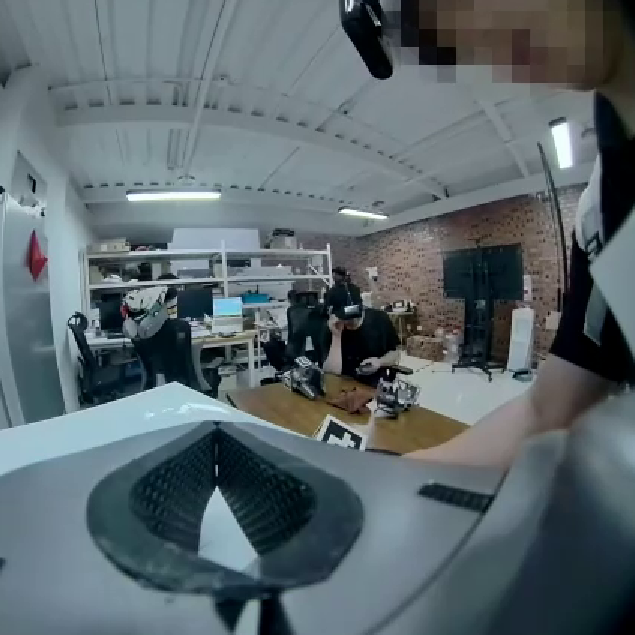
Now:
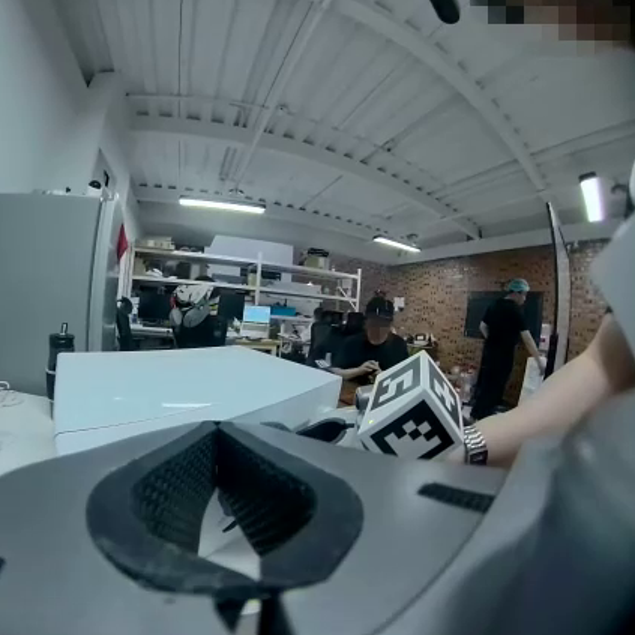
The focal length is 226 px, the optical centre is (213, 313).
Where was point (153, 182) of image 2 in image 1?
[98, 181]
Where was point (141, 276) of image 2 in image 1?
[99, 285]
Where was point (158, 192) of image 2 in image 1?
[105, 192]
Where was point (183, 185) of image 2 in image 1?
[131, 180]
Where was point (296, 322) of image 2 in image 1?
[270, 308]
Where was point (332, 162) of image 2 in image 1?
[286, 134]
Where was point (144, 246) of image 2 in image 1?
[97, 252]
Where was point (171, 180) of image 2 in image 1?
[117, 177]
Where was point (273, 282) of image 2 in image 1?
[243, 270]
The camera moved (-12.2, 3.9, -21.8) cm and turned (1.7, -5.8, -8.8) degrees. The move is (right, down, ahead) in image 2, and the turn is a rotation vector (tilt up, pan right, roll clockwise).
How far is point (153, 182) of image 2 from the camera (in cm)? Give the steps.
Match in image 1: (98, 181)
Lens distortion: too large to triangulate
Depth ≈ 319.3 cm
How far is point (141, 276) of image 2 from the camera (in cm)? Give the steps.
Match in image 1: (99, 285)
Lens distortion: too large to triangulate
Depth ≈ 332.5 cm
